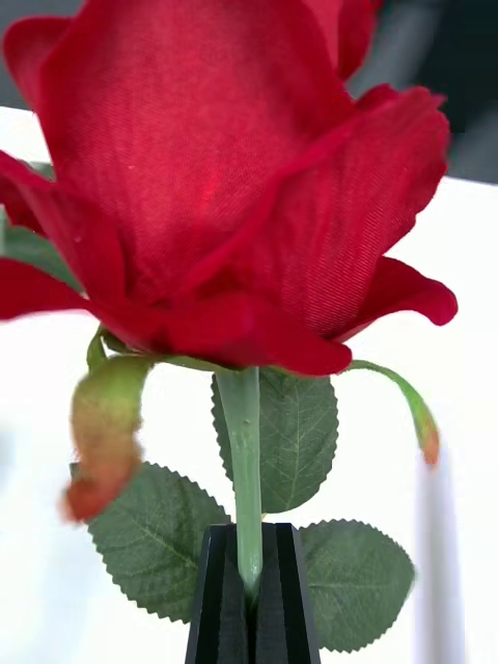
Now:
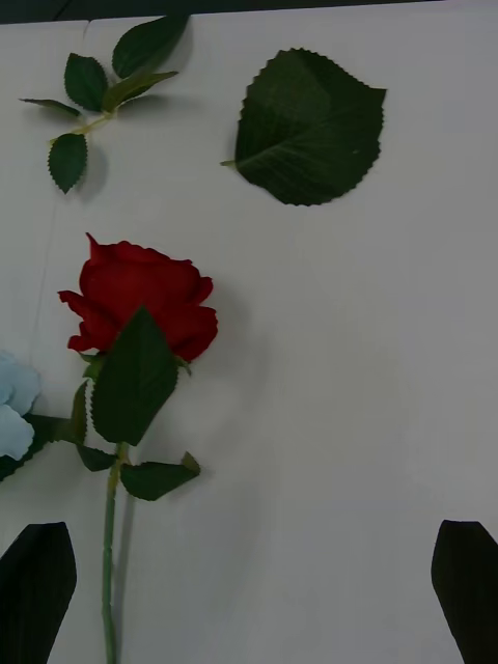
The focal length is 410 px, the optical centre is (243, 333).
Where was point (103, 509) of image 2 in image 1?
out of view
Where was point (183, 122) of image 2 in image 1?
out of view
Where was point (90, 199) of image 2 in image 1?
out of view
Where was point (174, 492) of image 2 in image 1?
out of view
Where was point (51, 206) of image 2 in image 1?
out of view
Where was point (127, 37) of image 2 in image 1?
out of view
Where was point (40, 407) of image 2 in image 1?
out of view
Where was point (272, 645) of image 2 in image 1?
out of view
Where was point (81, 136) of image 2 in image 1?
out of view
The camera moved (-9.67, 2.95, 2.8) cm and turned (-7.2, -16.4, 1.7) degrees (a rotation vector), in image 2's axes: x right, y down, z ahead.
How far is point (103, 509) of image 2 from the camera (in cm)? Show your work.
Same point in image 1: out of view, so can't triangulate
Estimated depth ≈ 25.6 cm
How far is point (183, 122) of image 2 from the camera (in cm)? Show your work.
Same point in image 1: out of view, so can't triangulate
Estimated depth ≈ 28.4 cm
